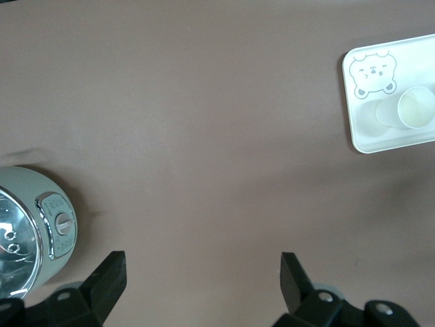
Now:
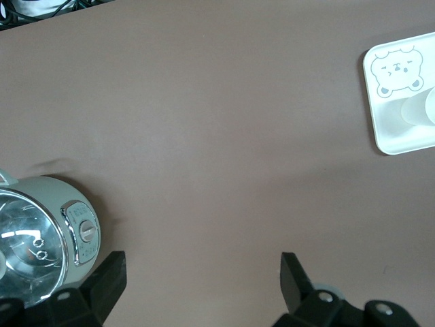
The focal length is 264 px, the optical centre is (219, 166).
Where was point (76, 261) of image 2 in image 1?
[51, 255]
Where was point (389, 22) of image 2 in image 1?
[367, 26]
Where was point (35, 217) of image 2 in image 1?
[6, 209]
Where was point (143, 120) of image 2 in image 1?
[125, 112]
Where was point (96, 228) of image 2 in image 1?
[72, 221]
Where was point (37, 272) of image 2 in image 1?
[7, 267]
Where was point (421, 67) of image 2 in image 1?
[395, 72]
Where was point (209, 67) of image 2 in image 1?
[193, 60]
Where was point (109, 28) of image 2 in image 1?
[90, 14]
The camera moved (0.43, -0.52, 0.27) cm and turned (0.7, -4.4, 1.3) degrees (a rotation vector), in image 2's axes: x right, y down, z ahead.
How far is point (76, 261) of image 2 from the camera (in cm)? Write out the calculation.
Same point in image 1: (51, 255)
Lens distortion: small
Corrected for the turn = (51, 255) rotated by (-0.7, 4.4, -1.3) degrees = (80, 258)
Disparity in x = 80 − 76 = 4 px, too small to triangulate
Depth by eye ≈ 47.3 cm
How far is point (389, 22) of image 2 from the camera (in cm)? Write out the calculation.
Same point in image 1: (367, 26)
Lens distortion: small
Corrected for the turn = (367, 26) rotated by (-0.7, 4.4, -1.3) degrees = (390, 20)
Disparity in y = 20 − 22 = -2 px, too small to triangulate
Depth by eye ≈ 52.2 cm
